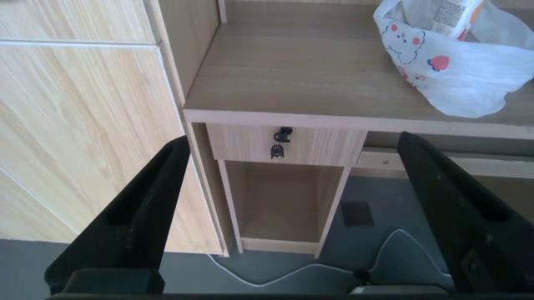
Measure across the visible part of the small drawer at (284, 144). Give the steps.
Physical size: about 29.0 cm
Edge pixels: (210, 141), (360, 148)
Apparent size = sqrt((360 - 210)^2 + (148 - 141)^2) = 150 px
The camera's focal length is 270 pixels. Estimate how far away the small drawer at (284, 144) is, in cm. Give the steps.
Depth = focal length * physical size / apparent size = 270 * 29.0 / 150 = 52.2 cm
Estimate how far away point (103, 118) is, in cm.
49.0
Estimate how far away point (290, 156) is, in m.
0.547
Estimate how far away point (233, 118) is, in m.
0.466
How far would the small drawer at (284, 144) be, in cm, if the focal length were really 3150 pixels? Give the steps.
Depth = focal length * physical size / apparent size = 3150 * 29.0 / 150 = 609.0 cm
